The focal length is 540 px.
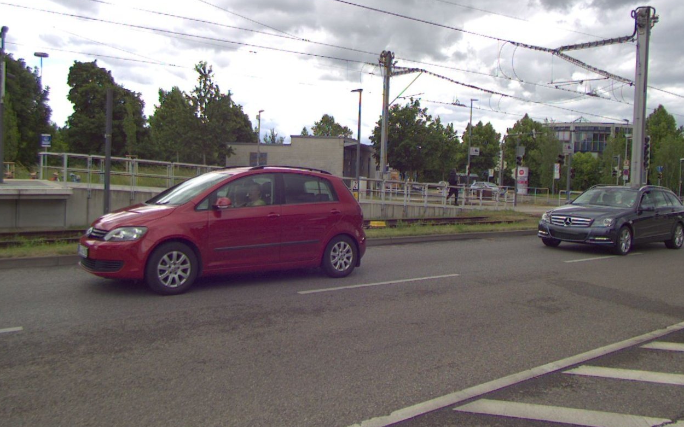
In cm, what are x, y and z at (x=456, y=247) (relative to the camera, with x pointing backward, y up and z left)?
(-1139, -67, -233)

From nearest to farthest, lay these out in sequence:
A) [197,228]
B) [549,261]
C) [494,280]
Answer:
1. [197,228]
2. [494,280]
3. [549,261]

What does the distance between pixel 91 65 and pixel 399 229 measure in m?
37.7

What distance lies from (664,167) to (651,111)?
15.5 meters

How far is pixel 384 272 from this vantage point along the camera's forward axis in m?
8.19

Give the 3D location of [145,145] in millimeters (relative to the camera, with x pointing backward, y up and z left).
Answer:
(-40547, 5065, 15279)

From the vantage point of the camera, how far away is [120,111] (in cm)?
3890

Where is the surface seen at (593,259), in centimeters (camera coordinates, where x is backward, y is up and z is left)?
(-1047, -82, -466)

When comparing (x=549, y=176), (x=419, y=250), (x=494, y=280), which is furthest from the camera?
(x=549, y=176)

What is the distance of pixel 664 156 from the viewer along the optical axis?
67.6m

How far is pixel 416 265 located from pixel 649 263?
4545mm

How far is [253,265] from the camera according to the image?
7.11 m

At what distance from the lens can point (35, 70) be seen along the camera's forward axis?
40.0 meters

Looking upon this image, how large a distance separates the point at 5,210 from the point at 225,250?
31.9ft

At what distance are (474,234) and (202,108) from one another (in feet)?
77.9

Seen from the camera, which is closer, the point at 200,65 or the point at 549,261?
the point at 549,261

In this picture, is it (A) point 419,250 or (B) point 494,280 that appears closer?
(B) point 494,280

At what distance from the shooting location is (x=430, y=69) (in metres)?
30.4

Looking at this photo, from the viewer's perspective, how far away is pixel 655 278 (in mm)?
8813

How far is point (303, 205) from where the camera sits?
7.62 metres

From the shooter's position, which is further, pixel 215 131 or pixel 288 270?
pixel 215 131

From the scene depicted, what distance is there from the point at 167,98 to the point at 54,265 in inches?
1276

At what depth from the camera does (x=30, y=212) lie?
13.7 meters
